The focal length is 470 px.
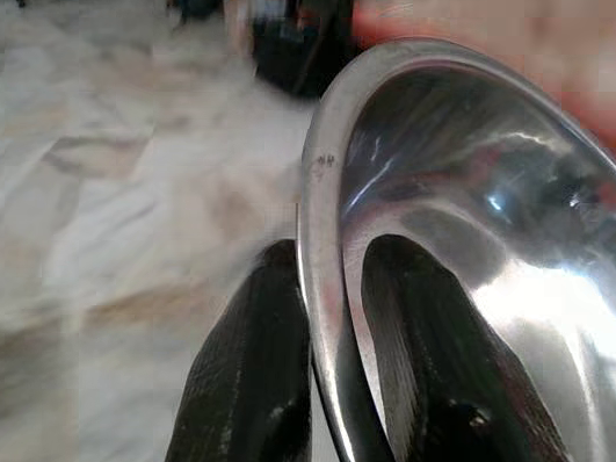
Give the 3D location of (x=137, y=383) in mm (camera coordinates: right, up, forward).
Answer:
(-323, -289, 894)

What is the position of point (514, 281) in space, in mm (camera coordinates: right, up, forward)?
(74, -18, 169)

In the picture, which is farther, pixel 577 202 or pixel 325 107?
pixel 577 202

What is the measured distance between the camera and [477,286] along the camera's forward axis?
0.16 meters

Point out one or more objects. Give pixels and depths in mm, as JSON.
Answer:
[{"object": "big steel bowl", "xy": [487, 246], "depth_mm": 170}]

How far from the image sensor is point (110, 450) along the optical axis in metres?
0.82

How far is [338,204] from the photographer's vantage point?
0.09 meters

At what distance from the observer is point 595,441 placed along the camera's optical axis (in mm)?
149

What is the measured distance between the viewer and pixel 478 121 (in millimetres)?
153

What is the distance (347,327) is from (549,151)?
12.8 cm

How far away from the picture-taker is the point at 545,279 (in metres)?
0.17

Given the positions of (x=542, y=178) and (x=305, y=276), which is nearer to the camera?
(x=305, y=276)

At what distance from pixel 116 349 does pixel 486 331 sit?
3.251ft

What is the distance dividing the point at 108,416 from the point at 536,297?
0.88m

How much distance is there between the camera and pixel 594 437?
149mm

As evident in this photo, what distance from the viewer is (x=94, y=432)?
0.84 m

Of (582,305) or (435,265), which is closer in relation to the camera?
(435,265)

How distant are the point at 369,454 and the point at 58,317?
3.592ft
